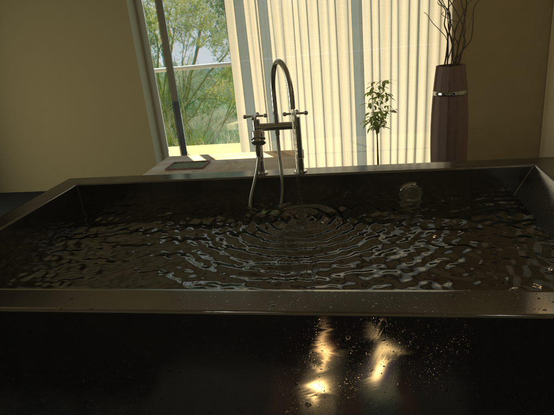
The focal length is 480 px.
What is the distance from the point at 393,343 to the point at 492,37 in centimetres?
335

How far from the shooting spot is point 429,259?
4.62 feet

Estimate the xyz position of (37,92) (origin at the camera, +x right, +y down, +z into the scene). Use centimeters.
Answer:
(-220, -99, 440)

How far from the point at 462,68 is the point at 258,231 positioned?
205 centimetres

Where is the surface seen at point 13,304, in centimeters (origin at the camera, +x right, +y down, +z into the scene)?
(-64, 25, 116)

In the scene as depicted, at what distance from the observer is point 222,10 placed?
13.3 feet

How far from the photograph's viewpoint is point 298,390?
108 centimetres

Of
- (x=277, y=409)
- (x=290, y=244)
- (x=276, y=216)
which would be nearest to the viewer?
(x=277, y=409)

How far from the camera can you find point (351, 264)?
143 centimetres

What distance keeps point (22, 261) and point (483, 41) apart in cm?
346

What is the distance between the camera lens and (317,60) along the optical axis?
3.87 meters

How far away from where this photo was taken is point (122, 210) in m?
2.08

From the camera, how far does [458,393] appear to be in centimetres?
102

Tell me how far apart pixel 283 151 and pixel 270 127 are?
1834mm

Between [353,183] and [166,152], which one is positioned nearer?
[353,183]

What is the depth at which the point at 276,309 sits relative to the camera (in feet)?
3.38

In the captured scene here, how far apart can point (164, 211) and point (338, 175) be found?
74 centimetres

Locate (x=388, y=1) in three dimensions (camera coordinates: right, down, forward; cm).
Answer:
(85, -151, 363)

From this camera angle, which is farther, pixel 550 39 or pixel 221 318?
pixel 550 39

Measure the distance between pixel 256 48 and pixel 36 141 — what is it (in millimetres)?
2335

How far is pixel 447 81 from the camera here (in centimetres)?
306

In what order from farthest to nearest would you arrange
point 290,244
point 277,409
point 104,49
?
point 104,49 > point 290,244 > point 277,409

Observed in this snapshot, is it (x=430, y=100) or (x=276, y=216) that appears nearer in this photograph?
(x=276, y=216)
